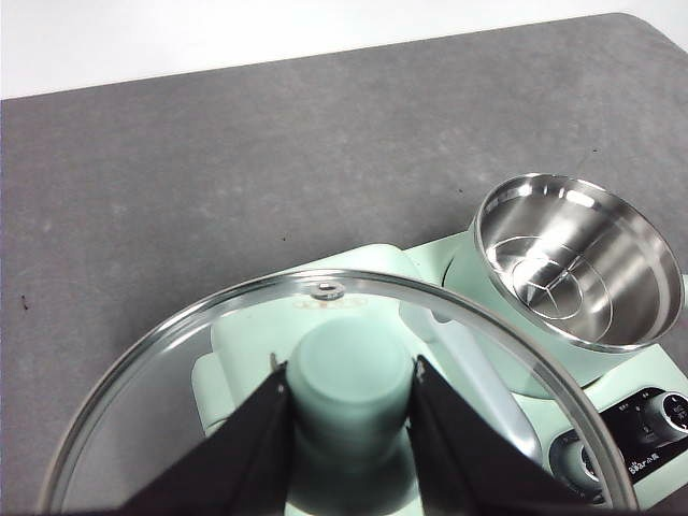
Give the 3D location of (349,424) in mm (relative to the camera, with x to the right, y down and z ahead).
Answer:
(0, 33, 97)

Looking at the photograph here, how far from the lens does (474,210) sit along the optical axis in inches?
22.15

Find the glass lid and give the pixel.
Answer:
(173, 356)

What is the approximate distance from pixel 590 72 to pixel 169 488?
86.4 cm

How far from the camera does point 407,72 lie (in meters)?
0.696

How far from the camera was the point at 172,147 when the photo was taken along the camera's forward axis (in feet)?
1.808

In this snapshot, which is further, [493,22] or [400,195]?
[493,22]

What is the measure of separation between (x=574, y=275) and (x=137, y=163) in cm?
45.3

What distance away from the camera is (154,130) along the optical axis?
561mm

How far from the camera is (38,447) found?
1.171ft

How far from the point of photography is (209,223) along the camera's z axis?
49.8 cm

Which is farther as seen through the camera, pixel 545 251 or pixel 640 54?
pixel 640 54

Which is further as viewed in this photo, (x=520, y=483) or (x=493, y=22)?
(x=493, y=22)

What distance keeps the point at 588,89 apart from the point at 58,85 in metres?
0.719

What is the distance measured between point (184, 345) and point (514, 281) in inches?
13.11

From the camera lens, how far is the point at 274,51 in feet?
2.172

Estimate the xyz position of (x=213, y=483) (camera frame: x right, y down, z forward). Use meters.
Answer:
(-0.021, 0.033, 0.073)

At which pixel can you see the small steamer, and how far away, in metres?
[564,274], 0.430 metres

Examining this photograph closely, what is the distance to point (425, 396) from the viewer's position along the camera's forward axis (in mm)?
97
